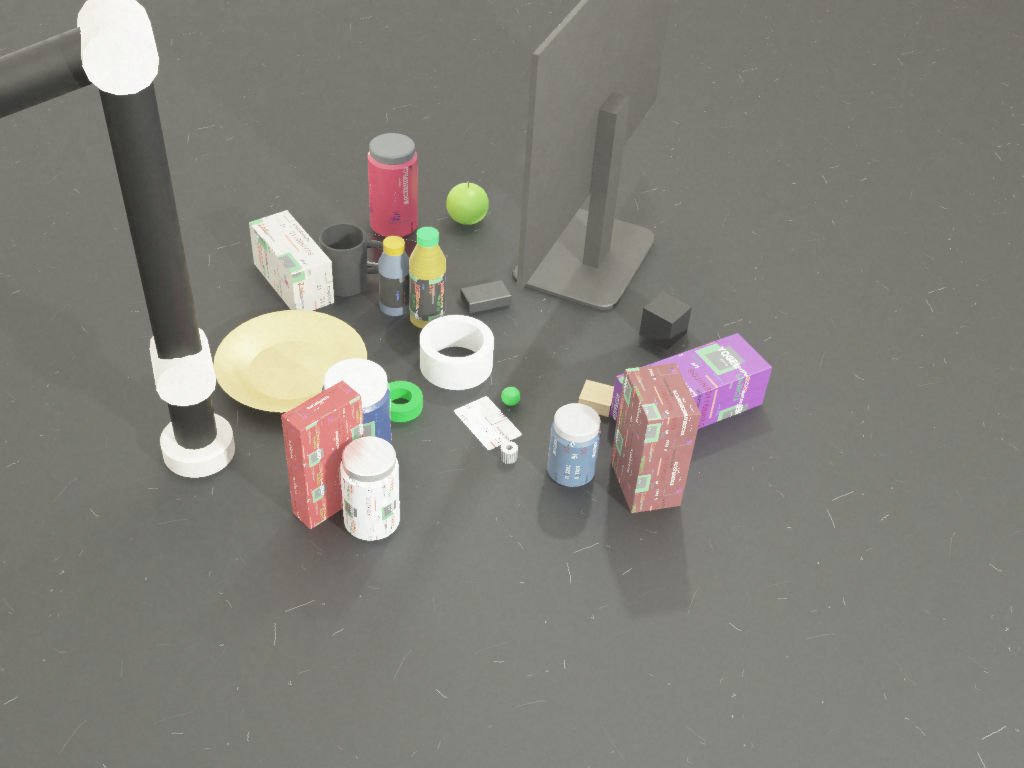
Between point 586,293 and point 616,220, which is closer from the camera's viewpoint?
point 586,293

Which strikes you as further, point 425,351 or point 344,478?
point 425,351

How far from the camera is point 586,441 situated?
4.797ft

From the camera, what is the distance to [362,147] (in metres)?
2.061

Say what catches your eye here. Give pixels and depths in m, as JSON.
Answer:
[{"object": "plate", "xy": [283, 357], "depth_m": 1.659}, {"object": "block", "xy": [486, 296], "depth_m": 1.754}]

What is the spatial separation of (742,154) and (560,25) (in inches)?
31.08

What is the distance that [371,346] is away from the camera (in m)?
1.691

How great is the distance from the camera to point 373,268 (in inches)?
70.06

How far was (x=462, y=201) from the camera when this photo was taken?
186.9 cm

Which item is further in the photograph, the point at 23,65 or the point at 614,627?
the point at 614,627

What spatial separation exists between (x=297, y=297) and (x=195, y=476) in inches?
13.22

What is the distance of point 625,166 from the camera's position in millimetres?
2059

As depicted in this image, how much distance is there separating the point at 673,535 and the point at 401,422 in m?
0.391

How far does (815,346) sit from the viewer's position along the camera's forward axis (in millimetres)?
1739

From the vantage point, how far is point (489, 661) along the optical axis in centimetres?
132.4

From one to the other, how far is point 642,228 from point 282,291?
0.584 meters

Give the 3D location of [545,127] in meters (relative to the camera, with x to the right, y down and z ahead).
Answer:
(0.041, -0.314, 1.453)

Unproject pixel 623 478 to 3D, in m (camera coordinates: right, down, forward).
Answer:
(0.141, 0.120, 1.504)
